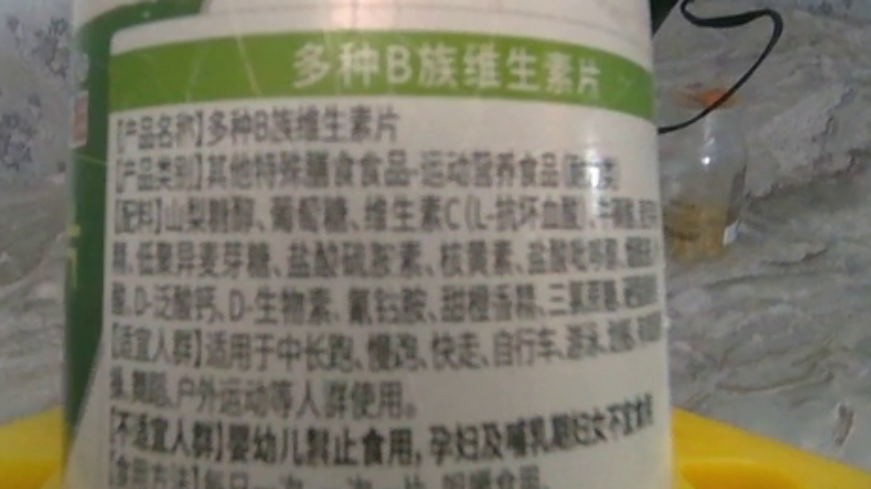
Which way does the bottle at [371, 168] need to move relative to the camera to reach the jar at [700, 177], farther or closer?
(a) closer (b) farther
(b) farther
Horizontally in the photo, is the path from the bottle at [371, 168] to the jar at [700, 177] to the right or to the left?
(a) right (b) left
(a) right
